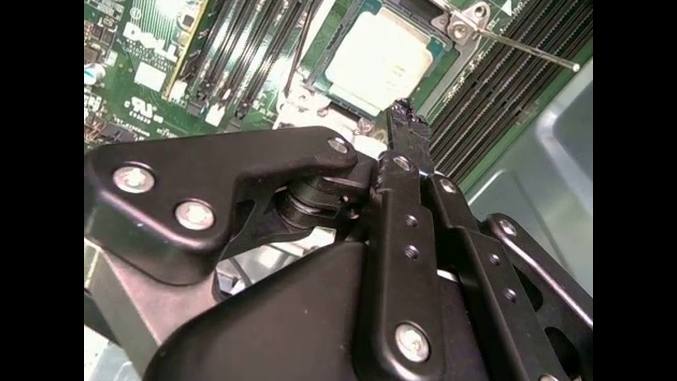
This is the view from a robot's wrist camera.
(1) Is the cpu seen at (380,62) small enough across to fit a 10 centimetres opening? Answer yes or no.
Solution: yes
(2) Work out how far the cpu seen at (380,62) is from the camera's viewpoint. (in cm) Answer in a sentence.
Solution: The depth at the cpu seen at (380,62) is 20.6 centimetres.
